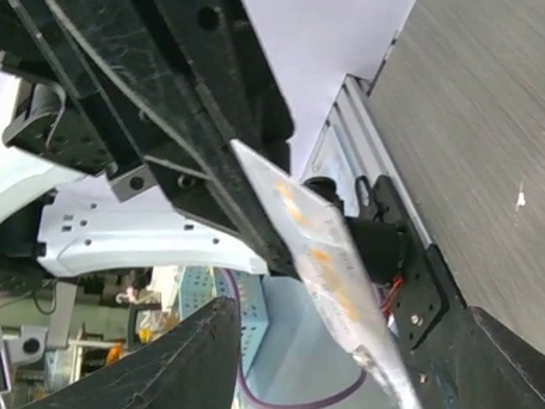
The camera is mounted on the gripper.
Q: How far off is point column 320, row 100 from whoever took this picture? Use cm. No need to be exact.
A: 84 cm
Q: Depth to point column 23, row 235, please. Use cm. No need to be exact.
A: 54 cm
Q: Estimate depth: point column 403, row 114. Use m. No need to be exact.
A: 0.66 m
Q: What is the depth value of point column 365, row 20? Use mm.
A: 771 mm
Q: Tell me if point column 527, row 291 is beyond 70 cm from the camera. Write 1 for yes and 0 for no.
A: 0
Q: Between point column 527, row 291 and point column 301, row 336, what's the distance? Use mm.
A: 434 mm
